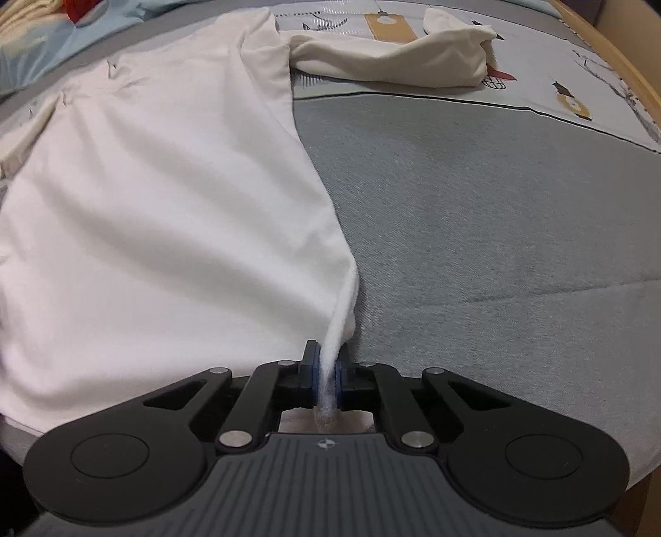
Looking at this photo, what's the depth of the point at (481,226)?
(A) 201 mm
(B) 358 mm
A
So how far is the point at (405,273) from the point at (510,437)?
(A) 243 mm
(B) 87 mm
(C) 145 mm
C
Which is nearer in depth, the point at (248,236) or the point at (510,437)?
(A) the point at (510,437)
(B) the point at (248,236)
A
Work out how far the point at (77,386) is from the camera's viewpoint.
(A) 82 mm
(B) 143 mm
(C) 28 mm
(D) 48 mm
B
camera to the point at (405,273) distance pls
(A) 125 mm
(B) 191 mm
B
